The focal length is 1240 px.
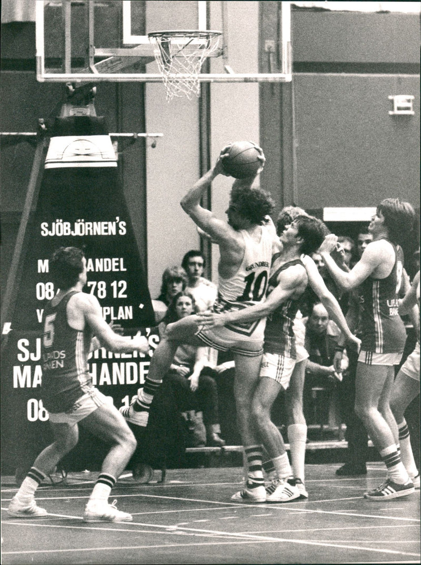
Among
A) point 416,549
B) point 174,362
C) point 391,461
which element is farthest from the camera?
point 174,362

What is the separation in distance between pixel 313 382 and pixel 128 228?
256 centimetres

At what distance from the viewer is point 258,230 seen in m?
8.81

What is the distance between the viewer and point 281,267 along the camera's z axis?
8.90m

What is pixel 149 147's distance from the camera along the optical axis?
12516 millimetres

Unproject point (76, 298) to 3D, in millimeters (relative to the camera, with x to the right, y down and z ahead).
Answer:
(-852, 103, 7863)

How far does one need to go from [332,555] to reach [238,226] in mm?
2686

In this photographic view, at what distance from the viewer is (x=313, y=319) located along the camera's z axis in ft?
35.6

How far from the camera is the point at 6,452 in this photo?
31.2ft

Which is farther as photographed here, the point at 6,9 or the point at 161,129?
the point at 161,129

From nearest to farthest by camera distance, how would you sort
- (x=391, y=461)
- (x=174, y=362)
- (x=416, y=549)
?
(x=416, y=549), (x=391, y=461), (x=174, y=362)

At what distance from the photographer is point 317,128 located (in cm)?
1184

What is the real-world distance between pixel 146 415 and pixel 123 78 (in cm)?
249

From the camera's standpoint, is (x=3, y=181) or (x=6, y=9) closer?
(x=6, y=9)

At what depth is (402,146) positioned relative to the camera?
34.5 ft

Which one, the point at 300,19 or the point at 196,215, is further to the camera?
the point at 300,19

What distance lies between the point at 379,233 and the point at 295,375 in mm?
1224

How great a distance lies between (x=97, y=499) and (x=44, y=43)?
3.98m

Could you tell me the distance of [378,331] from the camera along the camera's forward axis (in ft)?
29.9

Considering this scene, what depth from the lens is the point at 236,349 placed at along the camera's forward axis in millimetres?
8734

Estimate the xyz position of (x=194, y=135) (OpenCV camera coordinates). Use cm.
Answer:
(-15, -139, 1170)

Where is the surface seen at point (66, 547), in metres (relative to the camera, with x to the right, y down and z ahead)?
(-0.82, 1.52, 7.08)

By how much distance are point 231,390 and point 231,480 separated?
906 mm
